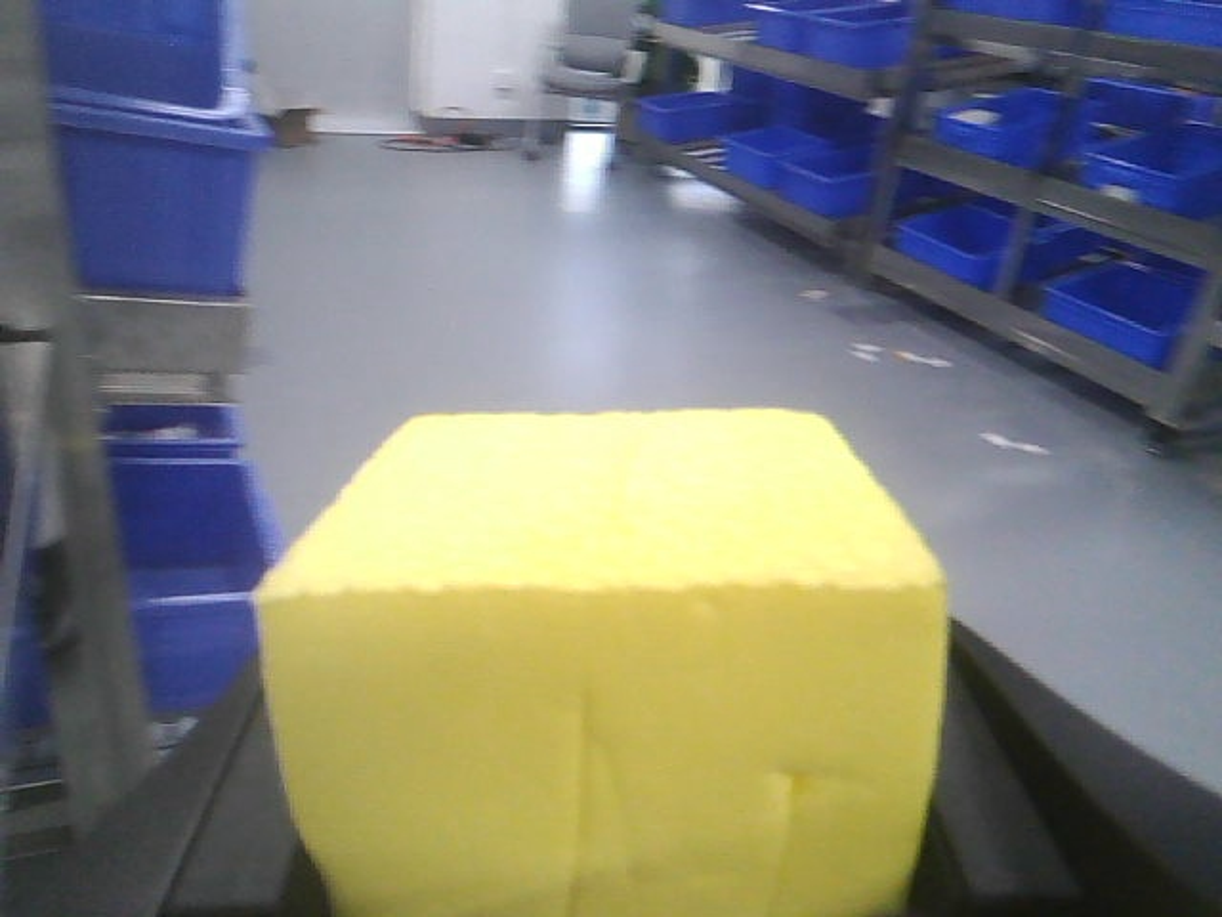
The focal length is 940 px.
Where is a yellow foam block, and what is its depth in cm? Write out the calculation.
Position in the image: (602, 574)
Edge pixels: (262, 662), (946, 662)
Size in the image = 946 − 262 = 684 px
Actual size ≈ 5.5 cm
Depth = focal length × actual size ÷ size in the image = 940 × 5.5 ÷ 684 = 7.6 cm
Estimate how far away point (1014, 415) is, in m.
2.525
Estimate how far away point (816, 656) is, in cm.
7.5
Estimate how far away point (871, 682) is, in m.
0.076
